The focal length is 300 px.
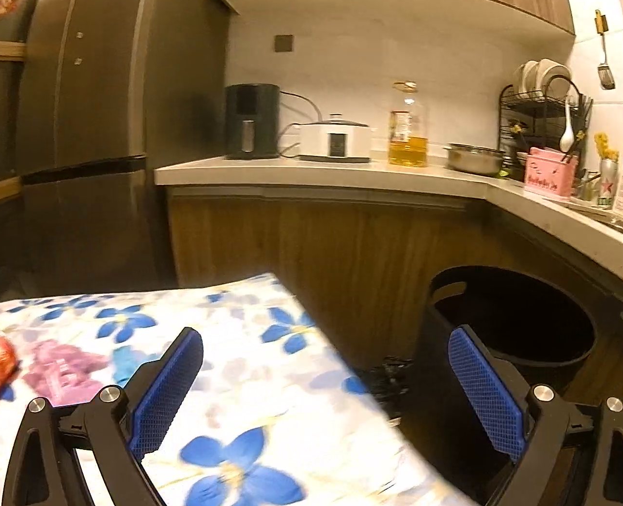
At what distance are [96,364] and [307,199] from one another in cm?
67.6

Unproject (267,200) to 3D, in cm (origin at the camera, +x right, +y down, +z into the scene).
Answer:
(-12.5, -15.0, 83.9)

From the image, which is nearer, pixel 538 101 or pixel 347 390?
pixel 347 390

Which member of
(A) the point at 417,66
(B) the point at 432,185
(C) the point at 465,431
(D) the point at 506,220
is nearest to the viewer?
(C) the point at 465,431

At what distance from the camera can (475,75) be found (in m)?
1.09

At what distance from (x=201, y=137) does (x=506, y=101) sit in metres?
1.40

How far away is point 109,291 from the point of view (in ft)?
2.81

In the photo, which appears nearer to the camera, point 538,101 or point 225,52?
point 538,101

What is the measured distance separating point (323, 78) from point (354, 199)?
736 millimetres

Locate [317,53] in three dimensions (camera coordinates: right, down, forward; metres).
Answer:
(0.015, -0.907, 1.143)

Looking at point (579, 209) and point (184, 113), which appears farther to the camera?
point (184, 113)

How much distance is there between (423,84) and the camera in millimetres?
1143

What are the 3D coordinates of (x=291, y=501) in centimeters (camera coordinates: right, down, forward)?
(-1.7, 18.1, 16.2)

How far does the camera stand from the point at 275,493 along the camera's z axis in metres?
0.17

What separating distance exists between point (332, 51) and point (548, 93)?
0.95 meters

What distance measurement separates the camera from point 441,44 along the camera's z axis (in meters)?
1.05

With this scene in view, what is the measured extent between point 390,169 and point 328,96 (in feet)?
2.05

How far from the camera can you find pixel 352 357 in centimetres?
101.6

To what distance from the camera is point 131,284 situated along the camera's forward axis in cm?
83.7

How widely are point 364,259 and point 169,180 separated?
2.084 feet

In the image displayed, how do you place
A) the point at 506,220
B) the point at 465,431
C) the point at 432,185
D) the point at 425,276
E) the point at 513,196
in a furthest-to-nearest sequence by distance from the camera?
1. the point at 425,276
2. the point at 432,185
3. the point at 506,220
4. the point at 513,196
5. the point at 465,431

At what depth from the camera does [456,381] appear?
251 mm

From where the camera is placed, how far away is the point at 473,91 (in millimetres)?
1119
